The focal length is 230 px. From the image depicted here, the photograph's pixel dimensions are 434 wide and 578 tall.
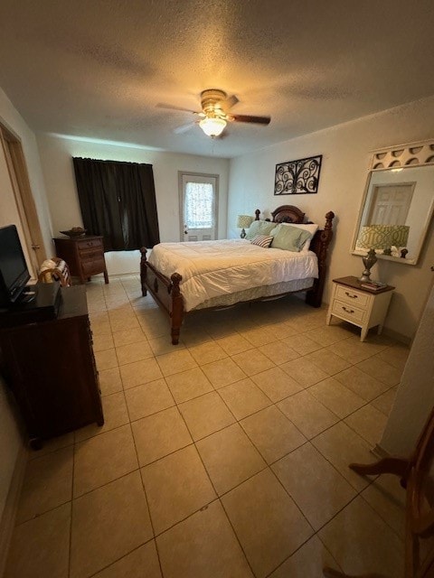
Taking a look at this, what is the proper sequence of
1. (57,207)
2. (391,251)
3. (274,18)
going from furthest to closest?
(57,207), (391,251), (274,18)

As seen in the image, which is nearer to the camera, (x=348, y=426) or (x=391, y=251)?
(x=348, y=426)

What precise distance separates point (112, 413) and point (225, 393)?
0.85 metres

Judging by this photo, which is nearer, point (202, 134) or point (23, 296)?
point (23, 296)

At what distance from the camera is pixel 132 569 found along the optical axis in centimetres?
96

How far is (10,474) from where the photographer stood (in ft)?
3.84

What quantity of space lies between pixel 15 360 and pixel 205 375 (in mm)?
1340

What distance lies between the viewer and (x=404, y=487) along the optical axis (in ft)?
4.07

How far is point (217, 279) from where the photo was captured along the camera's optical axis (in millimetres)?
2531

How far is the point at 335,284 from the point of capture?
277cm

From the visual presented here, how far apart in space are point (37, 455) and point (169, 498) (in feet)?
2.77

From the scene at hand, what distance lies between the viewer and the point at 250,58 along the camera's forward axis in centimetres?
163

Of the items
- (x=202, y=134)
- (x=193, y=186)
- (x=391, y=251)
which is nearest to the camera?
(x=391, y=251)

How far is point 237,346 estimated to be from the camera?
8.25ft

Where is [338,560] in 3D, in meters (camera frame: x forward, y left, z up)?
(1.00, -0.52, -1.17)

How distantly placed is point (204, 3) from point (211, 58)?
1.54ft

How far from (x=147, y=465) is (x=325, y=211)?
3.45 meters

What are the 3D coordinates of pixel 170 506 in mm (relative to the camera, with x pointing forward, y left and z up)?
(1171, 234, -1094)

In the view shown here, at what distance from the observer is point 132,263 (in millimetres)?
4797

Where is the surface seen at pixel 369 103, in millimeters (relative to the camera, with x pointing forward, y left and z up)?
(2295, -1502, 1832)

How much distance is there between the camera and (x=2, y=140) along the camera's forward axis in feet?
6.59

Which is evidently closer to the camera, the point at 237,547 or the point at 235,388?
the point at 237,547

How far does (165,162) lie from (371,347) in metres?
4.51
